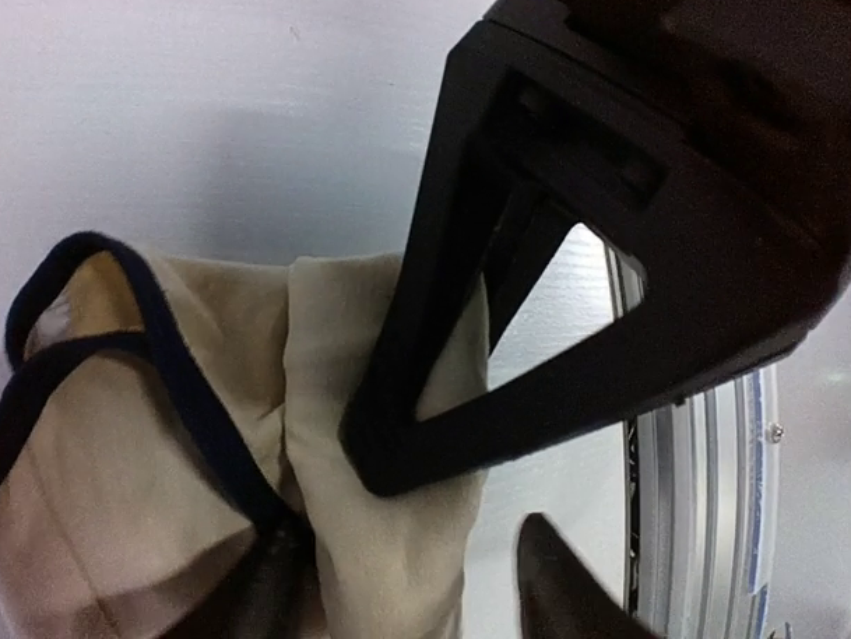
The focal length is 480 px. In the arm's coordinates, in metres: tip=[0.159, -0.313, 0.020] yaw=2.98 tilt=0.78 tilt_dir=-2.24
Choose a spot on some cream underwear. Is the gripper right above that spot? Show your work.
Cream underwear: pixel (159, 445)
Spot straight below the gripper: (408, 541)
Gap right in the picture: about -0.051 m
Gap up in the picture: about 0.020 m
Picture right, in the arm's axes = (cos(yaw), sin(yaw)) = (cos(2.98), sin(2.98)) = (-0.987, 0.161)
Picture up, in the arm's axes = (-sin(yaw), cos(yaw)) = (-0.161, -0.987)
Move = gap right * picture right + gap up * picture up = -0.051 * (-0.987, 0.161) + 0.020 * (-0.161, -0.987) = (0.047, -0.028) m
Target = tip + move = (0.159, -0.313) + (0.047, -0.028) = (0.206, -0.341) m
Length of the move = sqrt(0.047^2 + (-0.028)^2) = 0.055 m
Lined up (within 0.02 m)? 0.055 >= 0.02, so no
